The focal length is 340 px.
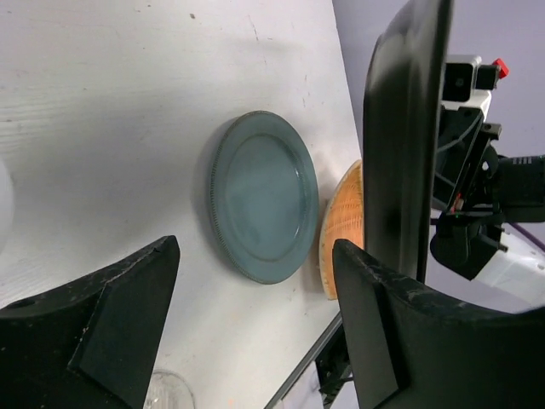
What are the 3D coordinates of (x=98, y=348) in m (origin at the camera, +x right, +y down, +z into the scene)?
(-0.042, 0.035, 0.082)

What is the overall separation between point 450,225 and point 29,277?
1.396 feet

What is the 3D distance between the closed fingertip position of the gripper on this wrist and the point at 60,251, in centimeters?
18.6

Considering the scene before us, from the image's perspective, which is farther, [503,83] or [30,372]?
[503,83]

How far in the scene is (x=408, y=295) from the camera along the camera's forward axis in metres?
0.082

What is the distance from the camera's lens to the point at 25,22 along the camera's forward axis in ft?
0.795

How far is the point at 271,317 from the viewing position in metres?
0.450

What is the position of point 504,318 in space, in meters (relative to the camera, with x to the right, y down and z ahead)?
(0.031, 0.014, 0.043)

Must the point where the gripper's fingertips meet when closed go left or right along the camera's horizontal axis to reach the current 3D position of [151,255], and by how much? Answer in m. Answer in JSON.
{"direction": "left", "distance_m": 0.036}

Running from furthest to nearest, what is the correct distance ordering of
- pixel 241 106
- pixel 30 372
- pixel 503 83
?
pixel 503 83
pixel 241 106
pixel 30 372

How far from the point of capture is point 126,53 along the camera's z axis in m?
0.303

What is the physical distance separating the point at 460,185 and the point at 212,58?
0.981 ft

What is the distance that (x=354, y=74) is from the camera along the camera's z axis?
0.715 metres

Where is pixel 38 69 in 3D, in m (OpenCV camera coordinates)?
(-0.171, -0.104, 0.248)

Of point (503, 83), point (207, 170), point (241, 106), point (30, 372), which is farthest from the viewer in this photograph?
point (503, 83)

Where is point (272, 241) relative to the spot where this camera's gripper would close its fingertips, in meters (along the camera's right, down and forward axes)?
(0.014, 0.028, 0.294)

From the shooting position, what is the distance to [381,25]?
65.8cm

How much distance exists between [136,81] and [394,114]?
0.856 ft

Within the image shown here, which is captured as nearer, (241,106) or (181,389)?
(181,389)

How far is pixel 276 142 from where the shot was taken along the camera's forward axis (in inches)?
18.02

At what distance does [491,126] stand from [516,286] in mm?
201

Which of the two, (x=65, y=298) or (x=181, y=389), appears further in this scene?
(x=181, y=389)

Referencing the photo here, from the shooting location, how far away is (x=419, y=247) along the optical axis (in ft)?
0.459

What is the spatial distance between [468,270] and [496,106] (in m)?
0.365

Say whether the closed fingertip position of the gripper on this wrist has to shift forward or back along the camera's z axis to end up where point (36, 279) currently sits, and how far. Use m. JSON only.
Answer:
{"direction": "forward", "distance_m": 0.091}

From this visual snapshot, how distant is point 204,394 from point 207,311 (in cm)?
8.8

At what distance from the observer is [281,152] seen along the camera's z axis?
0.468 meters
